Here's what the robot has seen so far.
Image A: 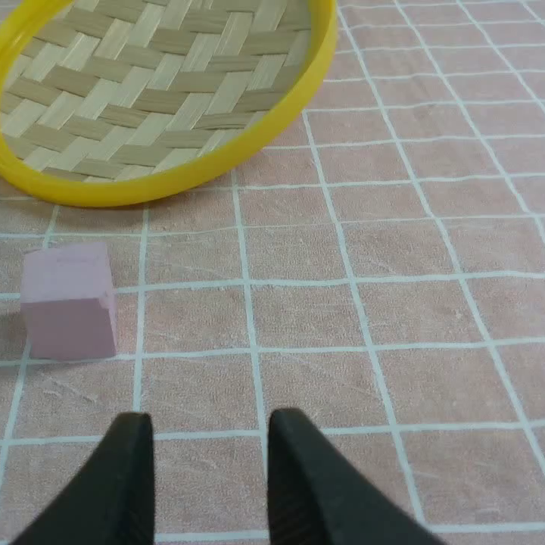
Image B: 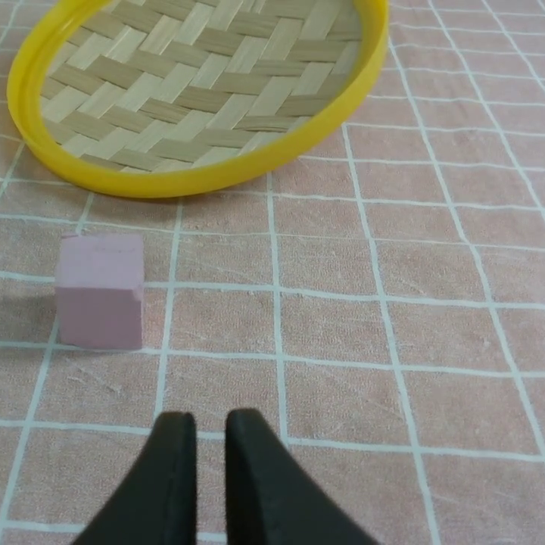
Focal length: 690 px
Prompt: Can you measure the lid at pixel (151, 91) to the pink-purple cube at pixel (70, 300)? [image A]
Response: The distance of the lid at pixel (151, 91) from the pink-purple cube at pixel (70, 300) is about 196 mm.

